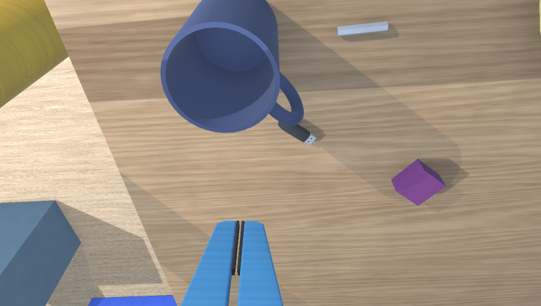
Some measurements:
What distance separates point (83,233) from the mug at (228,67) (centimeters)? Around 151.6cm.
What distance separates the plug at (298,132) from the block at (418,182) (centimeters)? Around 14.3cm.
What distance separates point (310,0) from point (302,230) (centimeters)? Around 27.9cm.
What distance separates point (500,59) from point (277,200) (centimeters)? Around 26.4cm.
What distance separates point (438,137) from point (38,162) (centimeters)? Around 140.3cm.
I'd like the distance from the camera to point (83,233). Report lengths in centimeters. It's about 151.6cm away.
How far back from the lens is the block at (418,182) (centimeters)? It's 36.4cm away.
